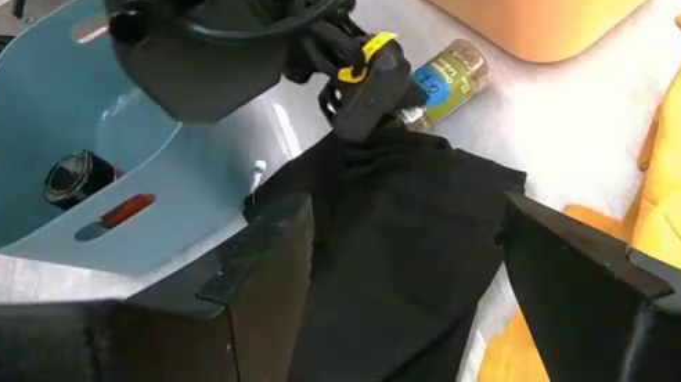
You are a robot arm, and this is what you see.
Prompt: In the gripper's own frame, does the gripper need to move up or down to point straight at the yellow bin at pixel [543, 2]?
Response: It's up.

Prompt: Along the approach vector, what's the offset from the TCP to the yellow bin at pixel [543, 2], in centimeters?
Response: Looks like 21.4 centimeters.

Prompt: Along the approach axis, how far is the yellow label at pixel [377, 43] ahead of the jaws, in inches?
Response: Approximately 5.8 inches.

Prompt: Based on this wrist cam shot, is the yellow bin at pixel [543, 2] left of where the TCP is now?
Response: Nope

